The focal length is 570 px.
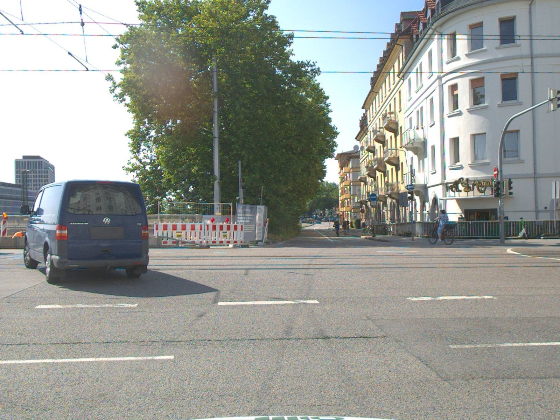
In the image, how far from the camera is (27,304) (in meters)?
8.78

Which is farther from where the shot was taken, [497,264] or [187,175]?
[187,175]

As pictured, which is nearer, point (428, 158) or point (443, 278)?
point (443, 278)

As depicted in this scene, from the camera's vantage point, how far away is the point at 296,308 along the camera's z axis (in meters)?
8.52

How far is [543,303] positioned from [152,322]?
6.01 metres

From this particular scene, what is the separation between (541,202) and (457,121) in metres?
7.19

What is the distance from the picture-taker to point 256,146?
112 feet

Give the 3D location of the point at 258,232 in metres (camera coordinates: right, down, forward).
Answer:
(-1.11, 1.09, 28.83)

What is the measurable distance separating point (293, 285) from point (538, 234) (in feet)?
83.6

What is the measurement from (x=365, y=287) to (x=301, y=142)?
86.4 feet

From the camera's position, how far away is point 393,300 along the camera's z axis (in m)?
9.06

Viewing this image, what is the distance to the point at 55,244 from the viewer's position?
1041 cm

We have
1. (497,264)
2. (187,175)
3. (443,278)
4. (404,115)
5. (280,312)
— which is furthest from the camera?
(404,115)

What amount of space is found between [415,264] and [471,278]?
2665 millimetres

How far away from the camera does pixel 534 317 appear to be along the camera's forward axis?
7.88 meters

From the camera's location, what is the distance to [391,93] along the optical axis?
6137 centimetres

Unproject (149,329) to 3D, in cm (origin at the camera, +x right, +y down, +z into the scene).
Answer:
(-163, 142, 704)

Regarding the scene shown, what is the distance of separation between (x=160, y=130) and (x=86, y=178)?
24916 millimetres

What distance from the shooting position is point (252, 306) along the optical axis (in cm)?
858

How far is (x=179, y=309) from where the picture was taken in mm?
8293

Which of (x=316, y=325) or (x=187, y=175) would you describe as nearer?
(x=316, y=325)

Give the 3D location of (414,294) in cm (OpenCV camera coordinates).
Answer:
(228, 138, 965)

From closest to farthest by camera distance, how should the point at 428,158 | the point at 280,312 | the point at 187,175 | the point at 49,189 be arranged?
the point at 280,312, the point at 49,189, the point at 187,175, the point at 428,158
